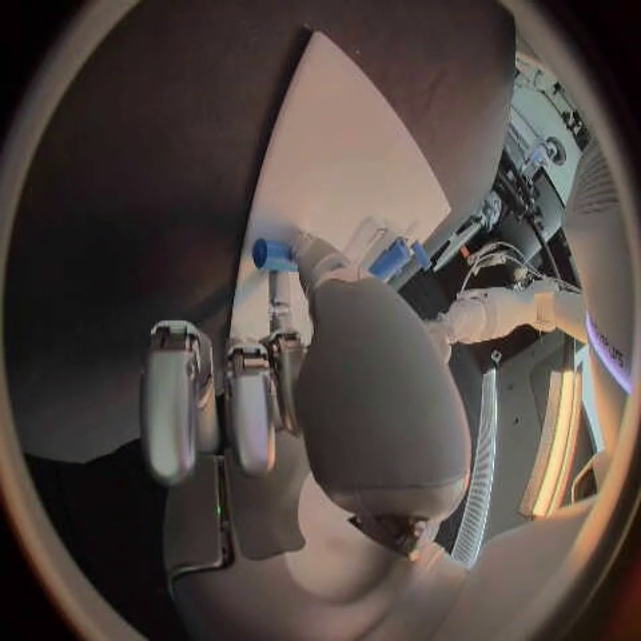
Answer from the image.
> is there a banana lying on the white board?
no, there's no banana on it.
> Are the camera and the board at (350,160) less than 0.2 metres apart? Write 1 for yes and 0 for no.
1
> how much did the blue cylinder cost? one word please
unknown
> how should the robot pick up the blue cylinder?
close the fingers gently around its sides and lift it slowly so it doesn't slip or roll away.
> How far from the camera would you say the point at (282,176) is?
0.079 metres
